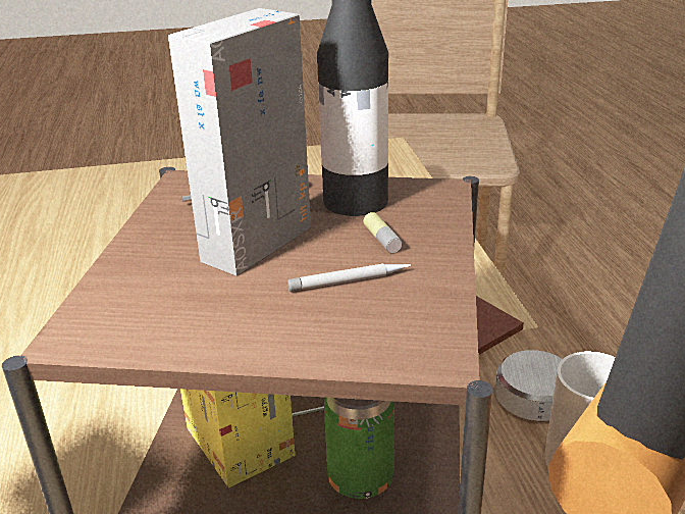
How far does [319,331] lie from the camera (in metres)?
0.531

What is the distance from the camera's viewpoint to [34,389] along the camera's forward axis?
0.522m

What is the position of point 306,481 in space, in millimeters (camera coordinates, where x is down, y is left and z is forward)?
(211, 34, 715)

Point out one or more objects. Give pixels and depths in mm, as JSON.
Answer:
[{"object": "pen", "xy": [343, 276], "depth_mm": 579}, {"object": "jar", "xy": [359, 446], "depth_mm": 655}, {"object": "box", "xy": [244, 135], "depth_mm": 558}, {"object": "can", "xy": [527, 383], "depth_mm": 793}]

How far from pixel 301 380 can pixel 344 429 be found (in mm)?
176

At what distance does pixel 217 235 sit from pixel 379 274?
5.05 inches

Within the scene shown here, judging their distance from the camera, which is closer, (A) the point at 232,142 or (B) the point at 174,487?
(A) the point at 232,142

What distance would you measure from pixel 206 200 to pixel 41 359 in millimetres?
161

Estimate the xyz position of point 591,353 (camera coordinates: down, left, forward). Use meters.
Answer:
(0.092, -0.237, 0.717)

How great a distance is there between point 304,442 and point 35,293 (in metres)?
0.487

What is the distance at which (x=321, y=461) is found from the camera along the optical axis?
737 millimetres

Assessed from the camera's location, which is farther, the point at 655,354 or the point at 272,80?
the point at 272,80

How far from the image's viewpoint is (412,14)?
77.25 inches

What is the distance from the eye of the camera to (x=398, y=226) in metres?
0.661

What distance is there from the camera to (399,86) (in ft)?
6.759

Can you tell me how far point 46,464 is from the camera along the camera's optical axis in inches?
21.63

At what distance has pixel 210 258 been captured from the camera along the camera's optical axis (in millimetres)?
607

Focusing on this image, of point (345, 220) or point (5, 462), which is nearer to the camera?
point (345, 220)
